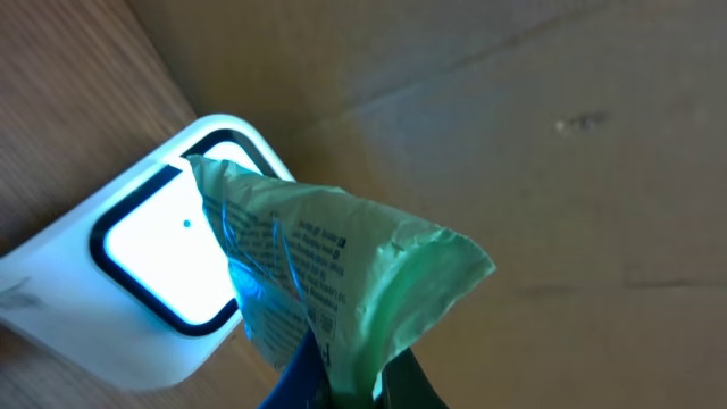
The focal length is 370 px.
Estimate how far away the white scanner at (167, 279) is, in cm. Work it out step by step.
Real span ≈ 8.6 cm
Opposite edges: (103, 188), (216, 349)
Span in pixels = sqrt((216 - 103)^2 + (349 - 188)^2) = 197 px
Distance from the camera = focal length * real span / span in pixels = 370 * 8.6 / 197 = 16.2 cm
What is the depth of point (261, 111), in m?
0.246
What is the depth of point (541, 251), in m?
0.211
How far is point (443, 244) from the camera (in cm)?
7.7
